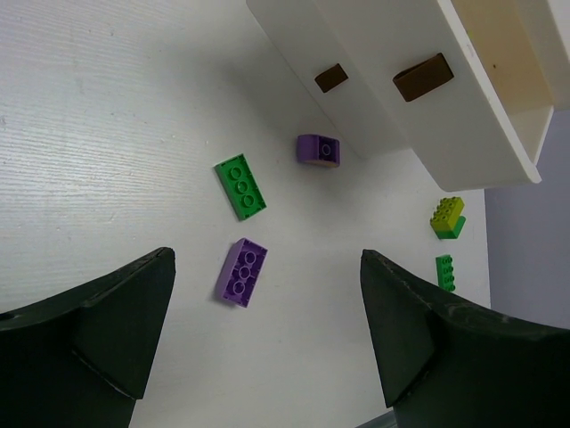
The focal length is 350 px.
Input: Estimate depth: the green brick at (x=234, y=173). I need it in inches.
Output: 14.5 in
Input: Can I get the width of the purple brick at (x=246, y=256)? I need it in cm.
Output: 3.7 cm
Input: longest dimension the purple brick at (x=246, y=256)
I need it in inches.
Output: 2.5 in
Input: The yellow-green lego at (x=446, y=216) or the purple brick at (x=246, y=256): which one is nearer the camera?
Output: The purple brick
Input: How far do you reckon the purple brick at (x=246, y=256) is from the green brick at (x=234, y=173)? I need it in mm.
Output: 87 mm
